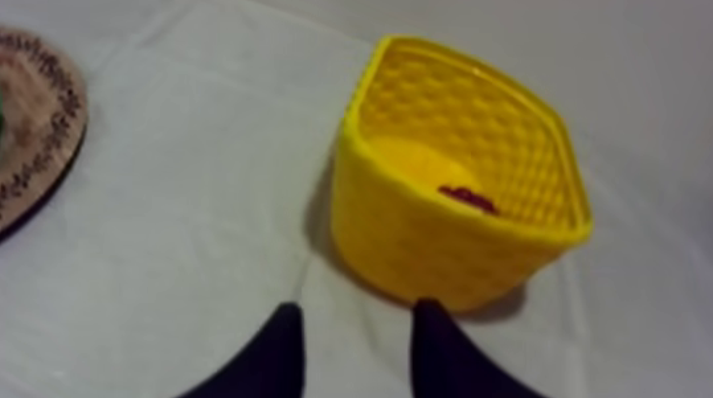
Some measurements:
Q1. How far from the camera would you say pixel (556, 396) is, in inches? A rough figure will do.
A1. The depth of pixel (556, 396) is 13 inches.

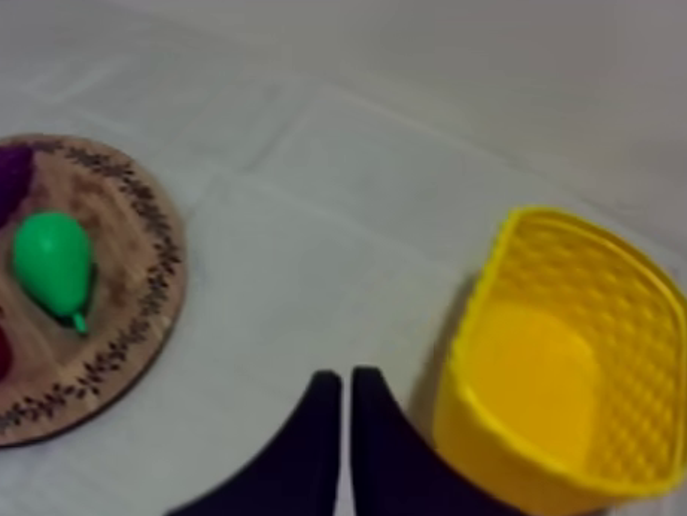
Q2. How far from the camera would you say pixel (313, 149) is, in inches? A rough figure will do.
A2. The depth of pixel (313, 149) is 23 inches.

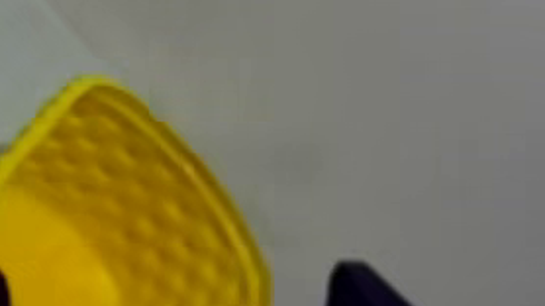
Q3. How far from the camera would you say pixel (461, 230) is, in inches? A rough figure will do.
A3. The depth of pixel (461, 230) is 29 inches.

